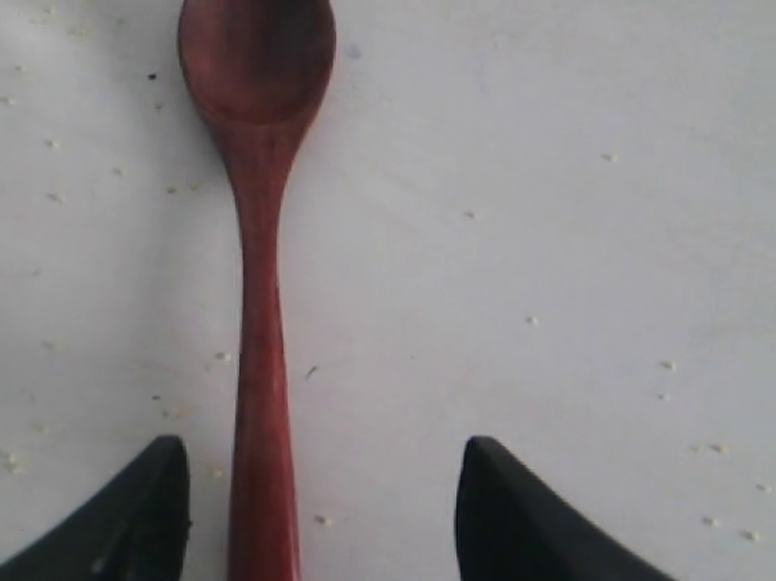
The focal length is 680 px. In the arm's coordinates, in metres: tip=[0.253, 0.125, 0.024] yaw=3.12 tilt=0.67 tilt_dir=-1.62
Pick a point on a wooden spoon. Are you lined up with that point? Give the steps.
Wooden spoon: pixel (255, 56)
Where the gripper would land if lowered straight down: (320, 492)
Gap right in the image ≈ -0.019 m
Gap up in the image ≈ 0.111 m
Image right, in the arm's axes = (cos(yaw), sin(yaw)) = (cos(3.12), sin(3.12)) = (-1.000, 0.022)
Image up, in the arm's axes = (-sin(yaw), cos(yaw)) = (-0.022, -1.000)
Move = gap right * image right + gap up * image up = -0.019 * (-1.000, 0.022) + 0.111 * (-0.022, -1.000) = (0.017, -0.111) m
Target = tip + move = (0.253, 0.125) + (0.017, -0.111) = (0.270, 0.014) m
Length of the move = sqrt(0.017^2 + (-0.111)^2) = 0.112 m
Lined up (within 0.02 m)? 0.112 >= 0.02, so no
